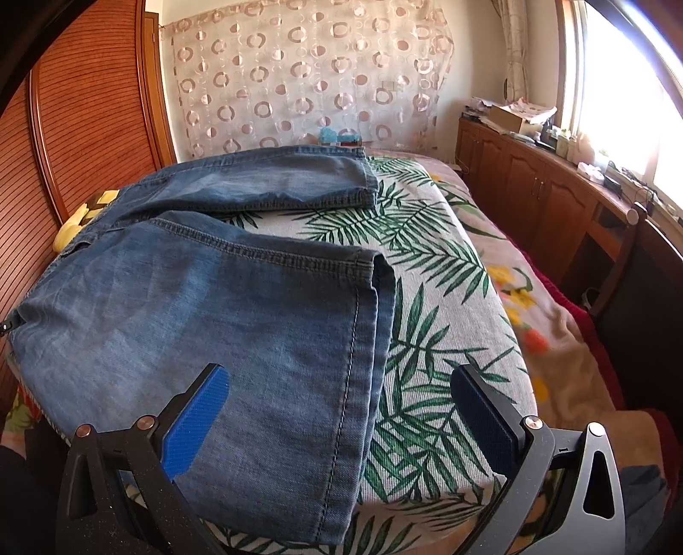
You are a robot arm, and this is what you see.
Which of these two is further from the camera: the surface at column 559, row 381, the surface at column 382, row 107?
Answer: the surface at column 382, row 107
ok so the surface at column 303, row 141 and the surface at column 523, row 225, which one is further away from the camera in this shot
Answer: the surface at column 303, row 141
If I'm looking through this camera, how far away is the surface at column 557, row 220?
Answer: 0.87 m
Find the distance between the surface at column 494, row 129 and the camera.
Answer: 1.21 m
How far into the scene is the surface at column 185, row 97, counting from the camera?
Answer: 1.41 m
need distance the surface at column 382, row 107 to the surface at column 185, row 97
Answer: 1.57 m
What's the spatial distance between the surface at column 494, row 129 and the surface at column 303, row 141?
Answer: 1.39 m
